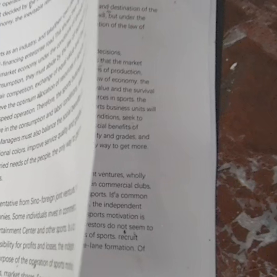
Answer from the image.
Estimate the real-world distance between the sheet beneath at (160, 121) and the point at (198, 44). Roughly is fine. I'd say 2 in.
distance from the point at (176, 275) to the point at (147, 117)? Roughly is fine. Just about 3 in.
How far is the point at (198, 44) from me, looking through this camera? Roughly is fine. The depth is 9 in.
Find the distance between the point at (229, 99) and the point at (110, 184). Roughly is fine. About 4 in.
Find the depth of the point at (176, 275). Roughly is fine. The camera is 8 in from the point at (176, 275).
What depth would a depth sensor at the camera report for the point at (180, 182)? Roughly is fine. It's roughly 8 in from the lens.
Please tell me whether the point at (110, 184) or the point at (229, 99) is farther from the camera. Probably the point at (229, 99).
